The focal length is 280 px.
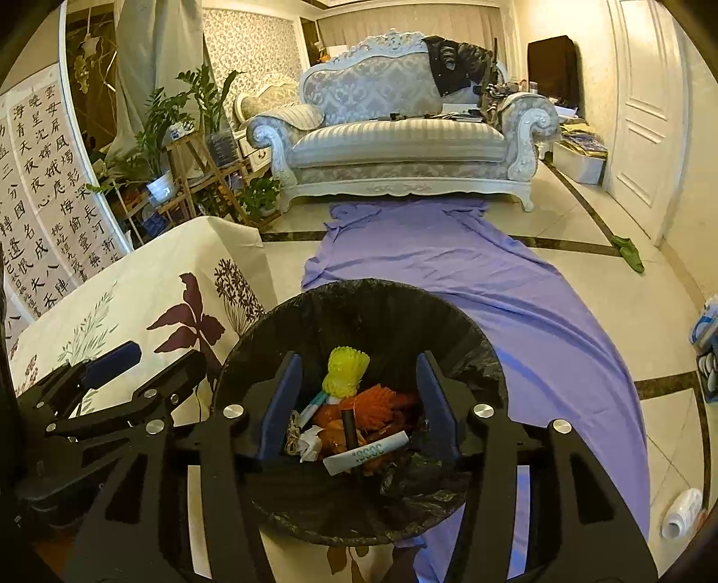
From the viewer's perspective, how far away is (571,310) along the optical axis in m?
0.84

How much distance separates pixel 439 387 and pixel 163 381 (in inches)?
4.89

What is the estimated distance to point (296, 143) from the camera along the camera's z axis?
151.6cm

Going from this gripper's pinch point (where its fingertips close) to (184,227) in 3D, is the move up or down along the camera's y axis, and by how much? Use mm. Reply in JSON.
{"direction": "up", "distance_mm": 140}

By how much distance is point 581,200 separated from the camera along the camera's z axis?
1469 millimetres

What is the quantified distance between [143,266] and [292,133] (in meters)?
1.52

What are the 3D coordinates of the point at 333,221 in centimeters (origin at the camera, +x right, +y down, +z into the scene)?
(-15.5, -39.8, 157.7)

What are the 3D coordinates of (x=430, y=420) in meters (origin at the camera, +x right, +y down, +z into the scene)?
(0.026, 0.049, 0.092)

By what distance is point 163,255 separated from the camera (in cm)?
32.9

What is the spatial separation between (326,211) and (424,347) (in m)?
1.54

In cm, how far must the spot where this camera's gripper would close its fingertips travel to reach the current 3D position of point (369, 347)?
22.6

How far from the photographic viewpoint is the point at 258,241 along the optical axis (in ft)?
1.74

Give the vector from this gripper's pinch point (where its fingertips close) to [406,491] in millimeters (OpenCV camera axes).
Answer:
(34, 114, 35)

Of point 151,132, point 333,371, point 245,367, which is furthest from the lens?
point 151,132

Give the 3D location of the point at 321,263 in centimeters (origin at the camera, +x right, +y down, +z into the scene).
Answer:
(-18.5, -12.2, 130.1)

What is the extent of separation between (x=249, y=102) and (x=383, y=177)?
229.5 cm

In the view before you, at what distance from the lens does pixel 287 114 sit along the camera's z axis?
150.1cm

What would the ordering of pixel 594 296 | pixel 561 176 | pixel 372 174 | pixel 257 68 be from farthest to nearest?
1. pixel 257 68
2. pixel 561 176
3. pixel 372 174
4. pixel 594 296

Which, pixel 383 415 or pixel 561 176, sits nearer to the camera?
pixel 383 415

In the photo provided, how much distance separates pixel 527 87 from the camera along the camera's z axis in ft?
8.28

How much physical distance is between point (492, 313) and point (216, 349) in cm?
91.3

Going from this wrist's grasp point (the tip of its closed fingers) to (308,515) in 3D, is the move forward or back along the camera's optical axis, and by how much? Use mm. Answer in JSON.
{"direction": "forward", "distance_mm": 29}

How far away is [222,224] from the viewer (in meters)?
0.42

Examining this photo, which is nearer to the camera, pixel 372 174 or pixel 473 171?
pixel 473 171

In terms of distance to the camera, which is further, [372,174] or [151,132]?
[372,174]

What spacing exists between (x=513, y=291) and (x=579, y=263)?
492 millimetres

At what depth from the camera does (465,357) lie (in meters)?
0.24
